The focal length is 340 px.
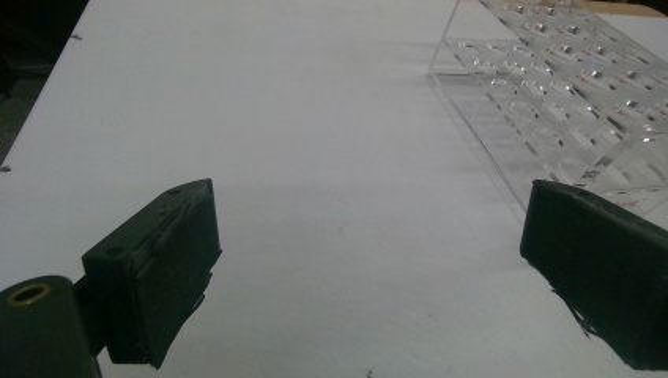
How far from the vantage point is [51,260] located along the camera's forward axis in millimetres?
135

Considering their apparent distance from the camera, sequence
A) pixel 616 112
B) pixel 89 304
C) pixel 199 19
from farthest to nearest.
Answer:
pixel 199 19 > pixel 616 112 > pixel 89 304

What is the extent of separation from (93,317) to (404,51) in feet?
0.975

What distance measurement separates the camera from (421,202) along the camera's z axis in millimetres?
187

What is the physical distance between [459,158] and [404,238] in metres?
0.078

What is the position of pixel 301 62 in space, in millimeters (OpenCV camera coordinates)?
(-25, -97, 261)

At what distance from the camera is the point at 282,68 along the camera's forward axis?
0.250 meters

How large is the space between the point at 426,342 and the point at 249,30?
26.0cm

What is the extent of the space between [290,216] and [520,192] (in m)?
0.139

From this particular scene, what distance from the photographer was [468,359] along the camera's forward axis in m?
0.137

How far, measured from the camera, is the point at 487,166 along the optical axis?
0.217 meters

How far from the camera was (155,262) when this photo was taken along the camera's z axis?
6.4 cm

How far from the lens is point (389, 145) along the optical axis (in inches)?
8.43

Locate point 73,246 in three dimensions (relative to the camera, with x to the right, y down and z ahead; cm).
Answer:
(-10.7, 2.4, 14.0)

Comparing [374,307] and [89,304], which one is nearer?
[89,304]

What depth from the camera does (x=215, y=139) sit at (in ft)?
0.633

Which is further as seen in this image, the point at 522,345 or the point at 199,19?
the point at 199,19

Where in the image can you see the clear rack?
(569,95)
